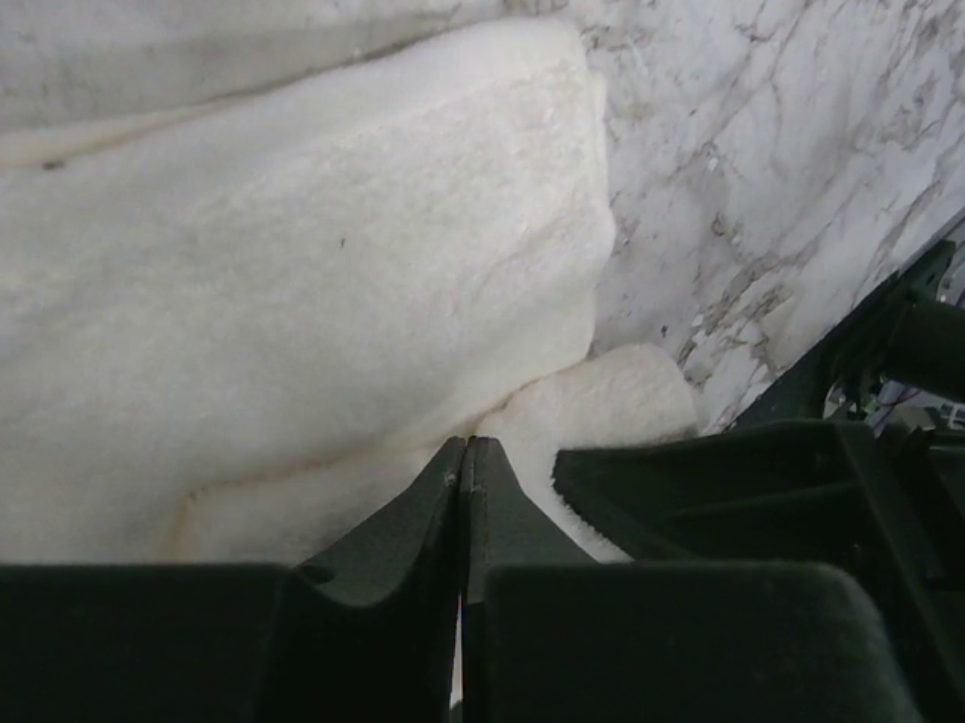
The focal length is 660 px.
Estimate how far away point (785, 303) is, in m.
0.34
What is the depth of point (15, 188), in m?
0.10
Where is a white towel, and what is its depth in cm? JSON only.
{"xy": [201, 298], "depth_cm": 12.3}
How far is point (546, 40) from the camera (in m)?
0.16
